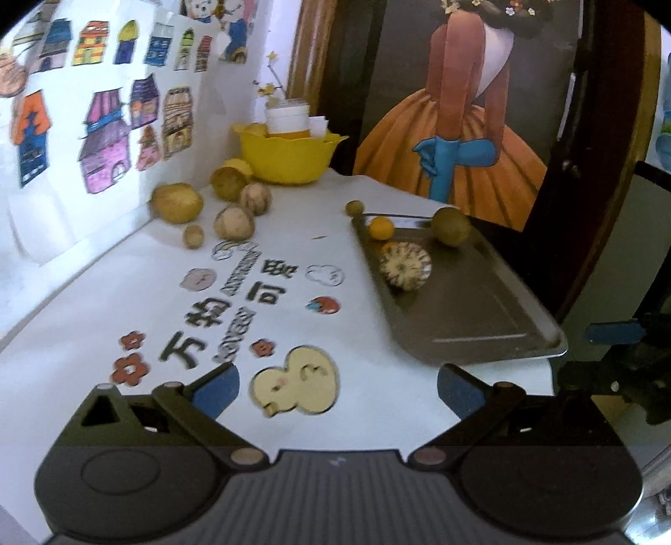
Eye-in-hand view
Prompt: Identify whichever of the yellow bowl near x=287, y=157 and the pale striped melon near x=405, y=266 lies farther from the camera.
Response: the yellow bowl

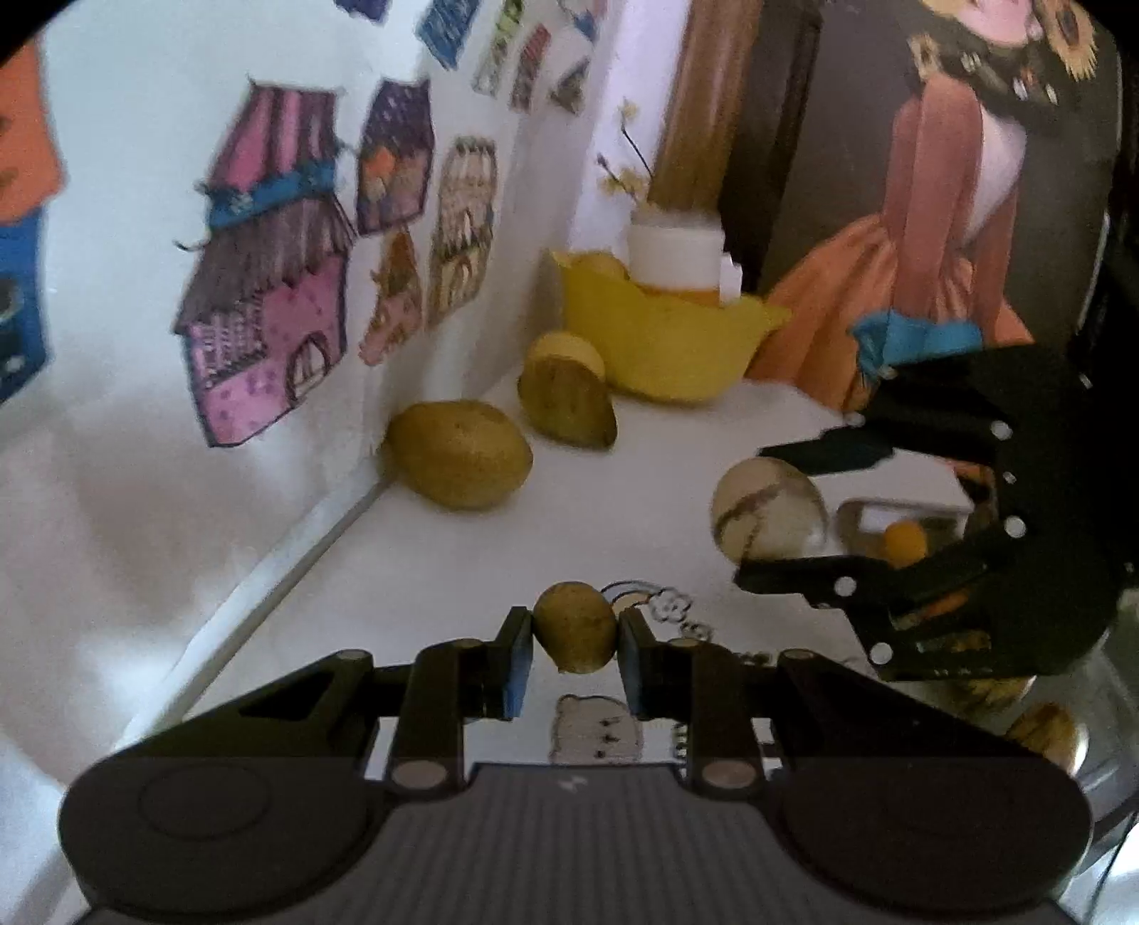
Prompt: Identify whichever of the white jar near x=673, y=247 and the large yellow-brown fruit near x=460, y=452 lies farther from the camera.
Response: the white jar

